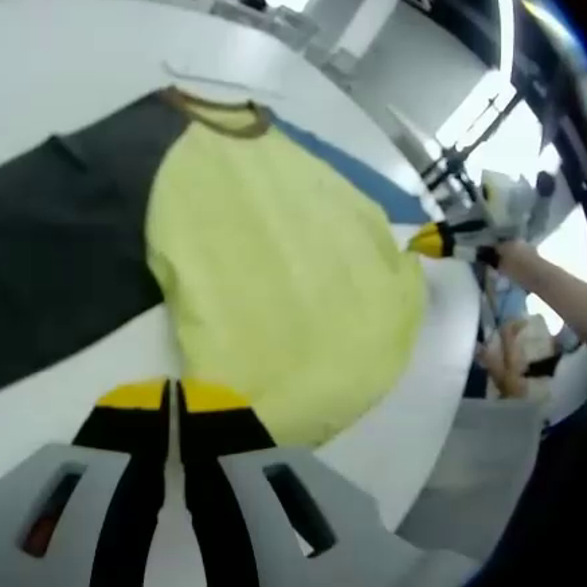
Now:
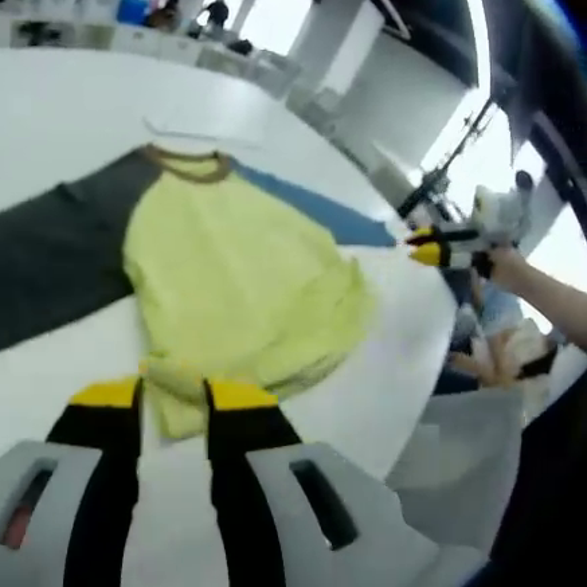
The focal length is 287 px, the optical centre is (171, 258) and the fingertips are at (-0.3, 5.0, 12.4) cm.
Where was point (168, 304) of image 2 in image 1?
[207, 313]
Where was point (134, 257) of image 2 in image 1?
[161, 243]
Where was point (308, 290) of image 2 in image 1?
[367, 282]
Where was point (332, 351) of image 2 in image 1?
[394, 363]
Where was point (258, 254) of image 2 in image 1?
[314, 234]
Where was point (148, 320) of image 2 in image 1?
[186, 345]
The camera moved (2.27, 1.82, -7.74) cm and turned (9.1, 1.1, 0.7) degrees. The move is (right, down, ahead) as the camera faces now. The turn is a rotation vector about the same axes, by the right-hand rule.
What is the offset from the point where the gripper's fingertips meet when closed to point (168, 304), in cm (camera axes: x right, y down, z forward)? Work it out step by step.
Match in image 1: (207, 313)
Lens distortion: small
Without the rotation = (207, 313) rotated by (-9.1, -1.1, -0.7) degrees = (204, 362)
Shift in y = 362 - 304 = 58 px
Pixels from centre = 362 - 258 = 104 px
Depth = (focal length * move down - pixels from centre * move ahead) / shift = (287 * 1.82 - 104 * (-7.74)) / 58 = (522.34 - (-804.96)) / 58 = 1327.3 / 58 = 22.9 cm
Right of the camera = (x - centre x) * depth / focal length = (168 - 171) * 22.9 / 287 = -0.2 cm
Down from the camera = (y - centre y) * depth / focal length = (304 - 258) * 22.9 / 287 = 3.7 cm
From the fingertips = (right, down, depth) - fingertips = (-0.2, 3.7, 22.9) - (-0.3, 5.0, 12.4) = (0.1, -1.3, 10.5) cm
Between the fingers? no
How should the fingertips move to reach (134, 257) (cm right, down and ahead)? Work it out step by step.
Match in image 1: (161, 243)
Lens distortion: small
Without the rotation = (161, 243) rotated by (-9.1, -1.1, -0.7) degrees = (156, 289)
Shift in y = 289 - 257 = 32 px
Pixels from centre = 289 - 258 = 31 px
Depth = (focal length * move down - pixels from centre * move ahead) / shift = (287 * 1.82 - 31 * (-7.74)) / 32 = (522.34 - (-239.94)) / 32 = 762.28 / 32 = 23.8 cm
Right of the camera = (x - centre x) * depth / focal length = (134 - 171) * 23.8 / 287 = -3.1 cm
Down from the camera = (y - centre y) * depth / focal length = (257 - 258) * 23.8 / 287 = -0.1 cm
From the fingertips = (right, down, depth) - fingertips = (-3.1, -0.1, 23.8) - (-0.3, 5.0, 12.4) = (-2.8, -5.1, 11.4) cm
Between the fingers? no
